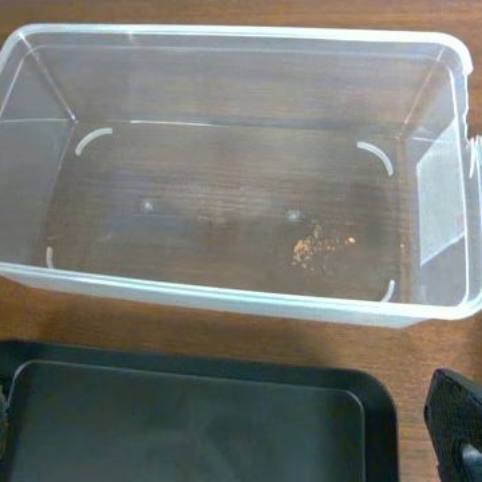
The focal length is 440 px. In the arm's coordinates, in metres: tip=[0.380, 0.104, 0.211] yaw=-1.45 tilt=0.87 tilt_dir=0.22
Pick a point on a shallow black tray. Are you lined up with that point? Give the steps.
Shallow black tray: pixel (125, 415)
Where the gripper would land if lowered vertically: (255, 417)
Gap right in the picture ≈ -0.091 m
Gap up in the picture ≈ 0.000 m
Picture right, in the arm's axes = (cos(yaw), sin(yaw)) = (cos(-1.45), sin(-1.45)) = (0.121, -0.993)
Picture up, in the arm's axes = (-sin(yaw), cos(yaw)) = (0.993, 0.121)
Move = gap right × picture right + gap up × picture up = -0.091 × (0.121, -0.993) + 0.000 × (0.993, 0.121) = (-0.011, 0.090) m
Goal = tip + move = (0.380, 0.104) + (-0.011, 0.090) = (0.369, 0.194) m
Distance to move = √((-0.011)² + 0.090²) = 0.091 m
Lined up (within 0.02 m)? 0.091 ≥ 0.02, so no
